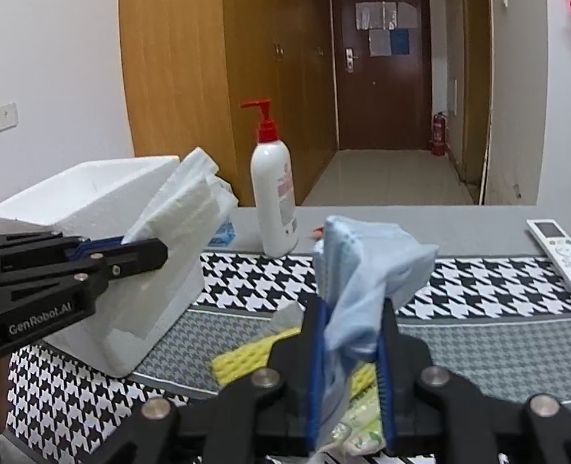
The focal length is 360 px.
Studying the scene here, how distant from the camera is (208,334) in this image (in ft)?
1.151

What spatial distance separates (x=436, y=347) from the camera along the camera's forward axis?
28.8 centimetres

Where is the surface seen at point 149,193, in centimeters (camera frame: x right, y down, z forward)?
(-13.0, -3.4, 32.6)

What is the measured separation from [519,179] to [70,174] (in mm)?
1612

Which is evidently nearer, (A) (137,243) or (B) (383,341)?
(B) (383,341)

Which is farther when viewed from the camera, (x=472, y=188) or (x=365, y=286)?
(x=472, y=188)

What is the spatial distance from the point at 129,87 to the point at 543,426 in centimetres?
187.2

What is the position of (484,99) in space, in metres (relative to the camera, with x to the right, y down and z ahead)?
(1.465, -1.003, 2.283)

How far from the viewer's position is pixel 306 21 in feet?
8.141

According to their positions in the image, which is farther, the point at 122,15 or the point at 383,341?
the point at 122,15

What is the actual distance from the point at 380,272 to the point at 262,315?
0.269m

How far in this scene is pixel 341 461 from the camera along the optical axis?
20.8 cm

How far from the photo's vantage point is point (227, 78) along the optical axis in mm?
1411

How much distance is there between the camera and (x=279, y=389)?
7.6 cm

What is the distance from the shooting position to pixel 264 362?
248 millimetres

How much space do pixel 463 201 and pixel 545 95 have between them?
1433 mm

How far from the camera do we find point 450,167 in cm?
305.3

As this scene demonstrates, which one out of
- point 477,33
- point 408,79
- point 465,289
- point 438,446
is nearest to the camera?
point 438,446

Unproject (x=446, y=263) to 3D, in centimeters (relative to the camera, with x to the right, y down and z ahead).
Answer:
(19.2, 4.0, 40.2)

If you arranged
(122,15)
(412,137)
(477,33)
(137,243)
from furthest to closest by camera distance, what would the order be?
(412,137), (477,33), (122,15), (137,243)

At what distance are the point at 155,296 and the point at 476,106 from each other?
9.135ft

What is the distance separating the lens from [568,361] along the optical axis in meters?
0.226

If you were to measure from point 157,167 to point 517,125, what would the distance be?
1.564 metres
